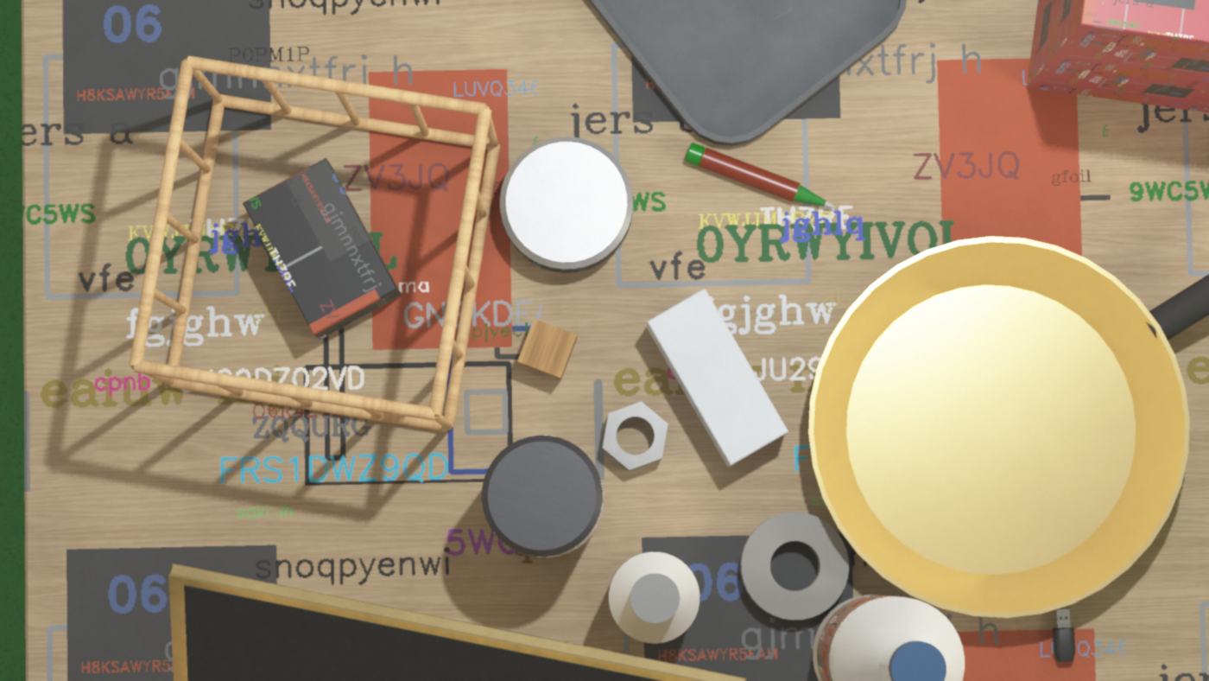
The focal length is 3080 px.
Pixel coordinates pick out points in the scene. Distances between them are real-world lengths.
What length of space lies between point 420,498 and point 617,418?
0.453ft

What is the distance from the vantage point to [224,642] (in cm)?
184.0

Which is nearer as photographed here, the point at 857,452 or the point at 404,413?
the point at 404,413

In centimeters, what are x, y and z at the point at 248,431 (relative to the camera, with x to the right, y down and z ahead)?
(-23.0, 5.9, 198.2)

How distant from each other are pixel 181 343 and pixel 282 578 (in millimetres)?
164

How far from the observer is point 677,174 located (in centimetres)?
199.4

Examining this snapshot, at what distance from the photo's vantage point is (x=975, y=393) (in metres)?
1.979

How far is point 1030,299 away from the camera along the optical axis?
1984 millimetres

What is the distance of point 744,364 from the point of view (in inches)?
76.44

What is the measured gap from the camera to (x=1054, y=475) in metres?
1.975

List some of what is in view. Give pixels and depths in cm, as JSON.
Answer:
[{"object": "pan", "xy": [1002, 425], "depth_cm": 197.8}, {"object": "block", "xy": [716, 378], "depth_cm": 194.1}]

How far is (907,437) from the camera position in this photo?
1977 mm

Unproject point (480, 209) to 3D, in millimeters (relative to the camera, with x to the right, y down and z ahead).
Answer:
(-78, -82, 1939)

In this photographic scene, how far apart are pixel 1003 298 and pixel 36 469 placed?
24.91 inches

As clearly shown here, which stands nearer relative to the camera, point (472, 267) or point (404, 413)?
point (404, 413)

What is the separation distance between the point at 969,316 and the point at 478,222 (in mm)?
322

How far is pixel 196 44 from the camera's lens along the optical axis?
2.001 metres

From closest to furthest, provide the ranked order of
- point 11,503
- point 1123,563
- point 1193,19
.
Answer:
point 1193,19, point 1123,563, point 11,503
